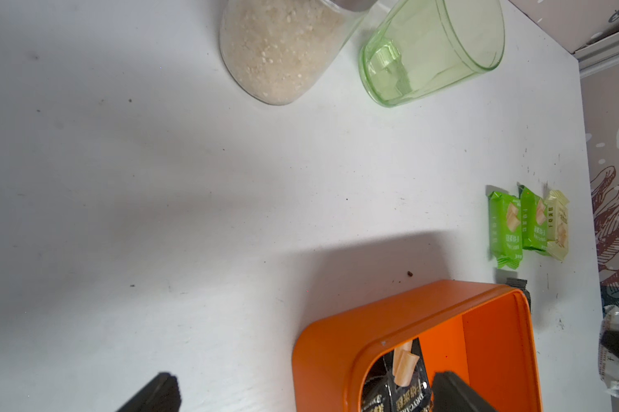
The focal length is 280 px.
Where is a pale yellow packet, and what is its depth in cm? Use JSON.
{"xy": [557, 201], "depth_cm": 37.9}
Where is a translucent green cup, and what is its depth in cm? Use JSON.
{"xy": [436, 42], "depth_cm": 16.7}
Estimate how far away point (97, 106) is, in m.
0.133
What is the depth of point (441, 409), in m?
0.091
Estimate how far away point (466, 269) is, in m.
0.283
